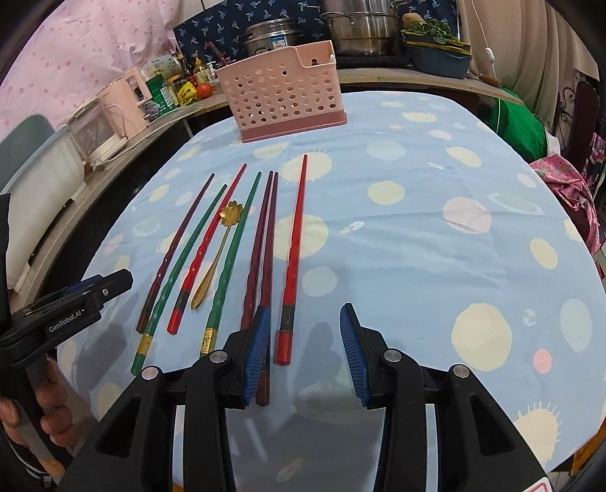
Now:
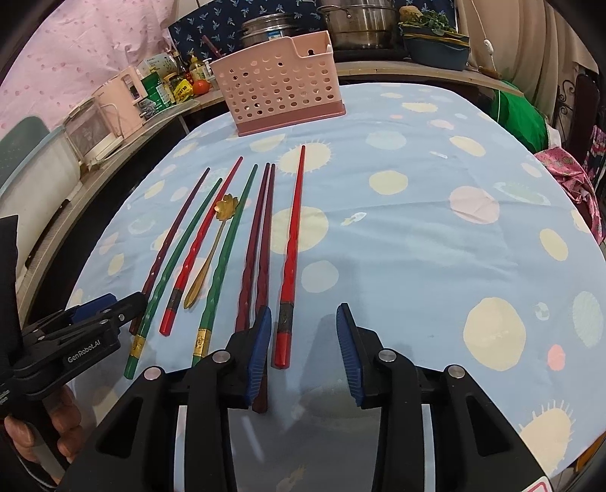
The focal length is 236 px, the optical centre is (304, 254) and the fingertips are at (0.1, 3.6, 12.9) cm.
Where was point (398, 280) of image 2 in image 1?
[392, 286]
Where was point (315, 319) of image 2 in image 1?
[314, 321]
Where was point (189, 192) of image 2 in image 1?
[195, 196]
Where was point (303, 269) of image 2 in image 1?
[304, 274]
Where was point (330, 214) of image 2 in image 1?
[330, 222]
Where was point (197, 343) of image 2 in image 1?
[204, 341]
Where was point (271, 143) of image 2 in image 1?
[274, 151]
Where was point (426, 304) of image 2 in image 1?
[417, 309]
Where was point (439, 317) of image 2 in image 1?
[429, 321]
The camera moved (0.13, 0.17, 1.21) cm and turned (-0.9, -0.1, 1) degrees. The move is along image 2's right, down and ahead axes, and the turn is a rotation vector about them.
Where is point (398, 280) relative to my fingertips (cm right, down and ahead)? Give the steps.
In image 1: (392, 286)
Lens distortion: small
With the camera's turn undone = (392, 286) rotated by (0.9, 0.1, -1) degrees = (393, 281)
Parallax in x = 393 − 398 = -5 px, too small to triangulate
Estimated depth ≈ 13.6 cm
Right of the camera ≈ 5.7 cm
Down from the camera ≈ 1.6 cm
Offset = (right, down, depth) − fingertips = (5.7, 1.6, 13.6) − (0.1, 3.6, 12.9) = (5.6, -2.0, 0.7) cm
If I closed now, would that point be between the fingertips? no
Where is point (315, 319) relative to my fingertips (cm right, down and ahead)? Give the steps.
In image 1: (314, 321)
Lens distortion: small
With the camera's turn undone = (314, 321) rotated by (0.9, 0.1, -1) degrees = (315, 317)
Parallax in y = 317 − 319 = -2 px, too small to triangulate
Estimated depth ≈ 13.4 cm
Right of the camera = (x − centre x) × depth / focal length = (315 − 304) × 13.4 / 236 = 0.6 cm
Down from the camera = (y − centre y) × depth / focal length = (319 − 254) × 13.4 / 236 = 3.7 cm
Offset = (right, down, depth) − fingertips = (0.6, 3.7, 13.4) − (0.1, 3.6, 12.9) = (0.5, 0.1, 0.5) cm
If I closed now, would that point be between the fingertips? yes
